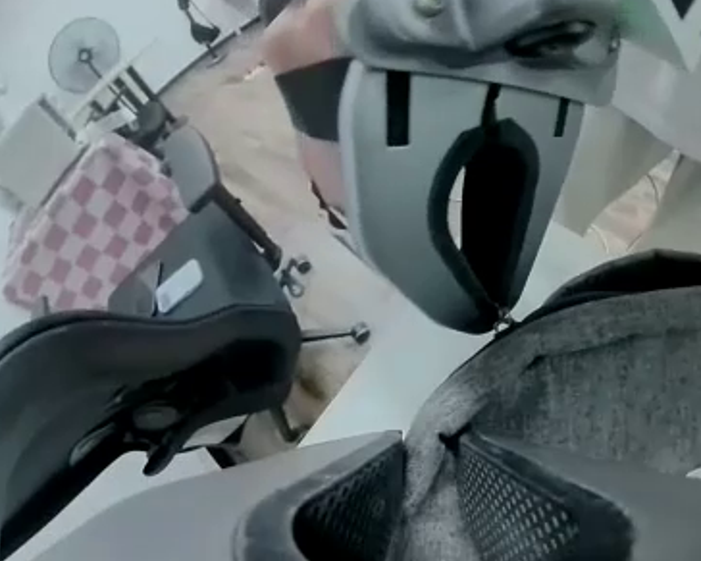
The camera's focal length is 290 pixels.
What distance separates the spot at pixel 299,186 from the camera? 139.7 cm
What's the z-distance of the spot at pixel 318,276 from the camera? 113.4 cm
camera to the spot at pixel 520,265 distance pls 10.5 cm
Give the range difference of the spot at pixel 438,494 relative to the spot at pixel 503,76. 3.7 cm
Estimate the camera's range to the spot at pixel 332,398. 89.7 cm
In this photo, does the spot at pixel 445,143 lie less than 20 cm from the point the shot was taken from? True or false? true
